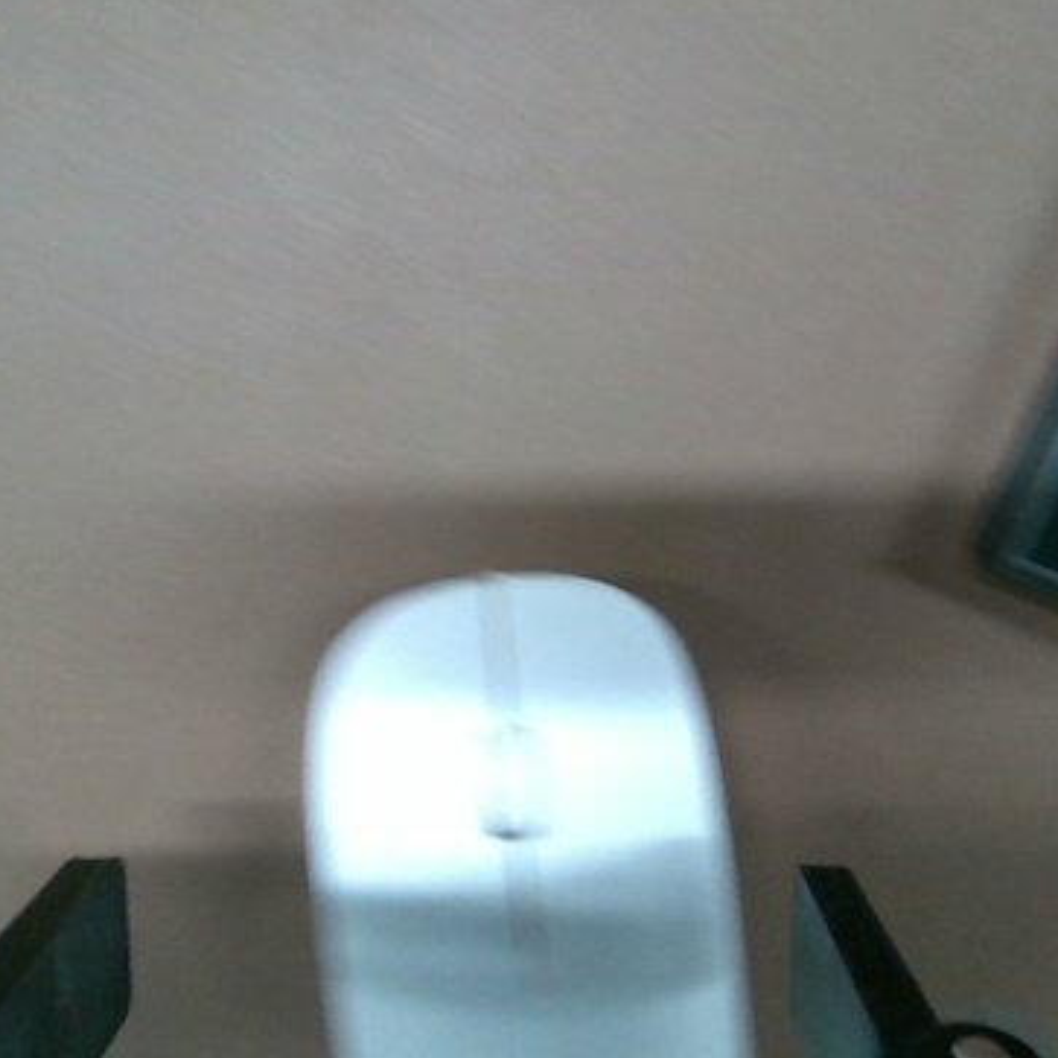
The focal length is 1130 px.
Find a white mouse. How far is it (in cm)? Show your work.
Position in the image: (514, 802)
Edges: (315, 893), (730, 851)
Apparent size = sqrt((730 - 315)^2 + (893 - 851)^2) = 417 px
True size ≈ 6.1 cm
Distance from the camera = focal length * true size / apparent size = 1130 * 6.1 / 417 = 16.5 cm
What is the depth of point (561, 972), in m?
0.161
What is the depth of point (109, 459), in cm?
18.1
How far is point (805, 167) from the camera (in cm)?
17.5
